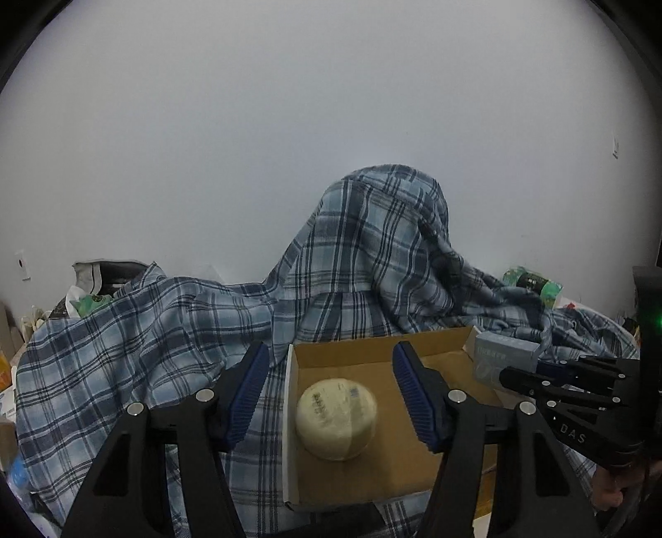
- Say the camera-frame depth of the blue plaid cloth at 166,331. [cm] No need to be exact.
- 25 centimeters
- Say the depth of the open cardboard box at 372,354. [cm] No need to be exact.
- 30 centimeters
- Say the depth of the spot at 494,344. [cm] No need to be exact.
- 18 centimeters
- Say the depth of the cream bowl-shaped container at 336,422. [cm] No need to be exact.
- 17 centimeters
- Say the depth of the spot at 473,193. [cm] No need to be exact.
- 43 centimeters
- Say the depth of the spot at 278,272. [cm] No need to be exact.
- 35 centimeters
